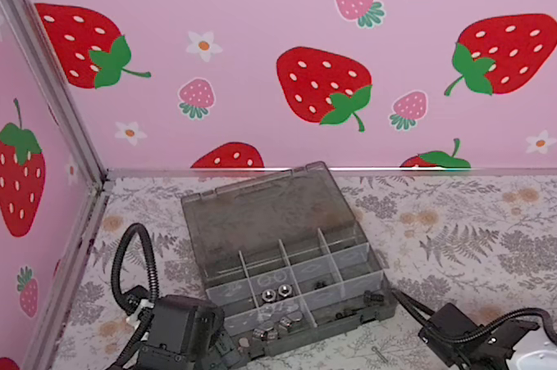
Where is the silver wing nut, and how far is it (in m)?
(267, 334), 0.982 m
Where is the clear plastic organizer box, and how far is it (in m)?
(289, 262), 1.022 m
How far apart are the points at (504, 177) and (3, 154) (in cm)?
91.3
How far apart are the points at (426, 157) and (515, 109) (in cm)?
20.4
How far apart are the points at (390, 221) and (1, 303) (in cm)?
68.6
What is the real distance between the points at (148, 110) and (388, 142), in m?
0.47
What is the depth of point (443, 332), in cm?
74.9
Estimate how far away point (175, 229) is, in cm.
114.3
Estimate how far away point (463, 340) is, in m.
0.74
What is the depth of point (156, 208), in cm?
117.6
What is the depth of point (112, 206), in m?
1.18
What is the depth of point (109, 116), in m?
1.15
